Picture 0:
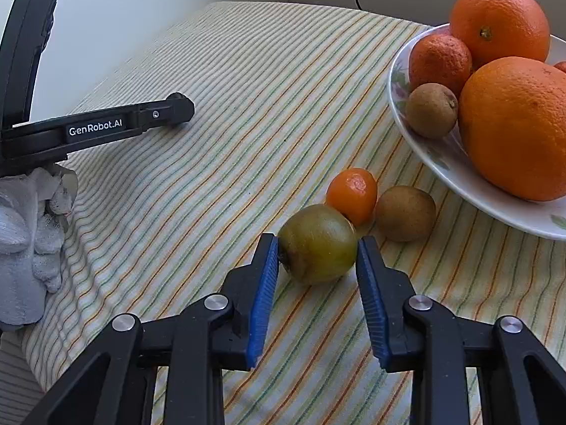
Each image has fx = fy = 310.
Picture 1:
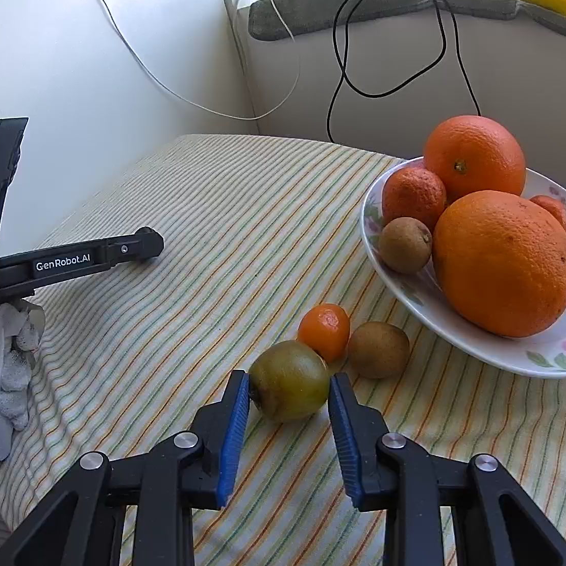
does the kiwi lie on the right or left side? right
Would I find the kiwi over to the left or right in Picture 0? right
